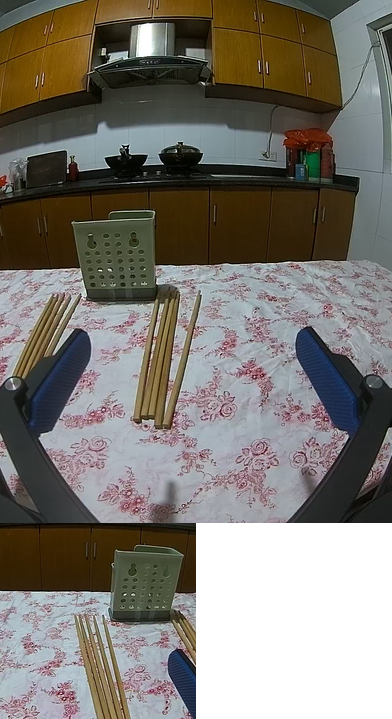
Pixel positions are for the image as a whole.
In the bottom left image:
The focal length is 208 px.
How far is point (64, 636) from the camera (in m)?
0.364
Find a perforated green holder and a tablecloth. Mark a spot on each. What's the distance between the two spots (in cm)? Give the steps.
Perforated green holder: pixel (145, 586), depth ≈ 38.6 cm
Tablecloth: pixel (15, 617), depth ≈ 41.7 cm
Difference in the image plane ≈ 26.9 cm
Depth difference = 41.7 − 38.6 = 3.1 cm
Total distance = √(difference in the image plane² + depth difference²) = √(26.9² + 3.1²) = 27.1 cm
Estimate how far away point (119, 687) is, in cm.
24.8
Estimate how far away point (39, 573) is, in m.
1.601
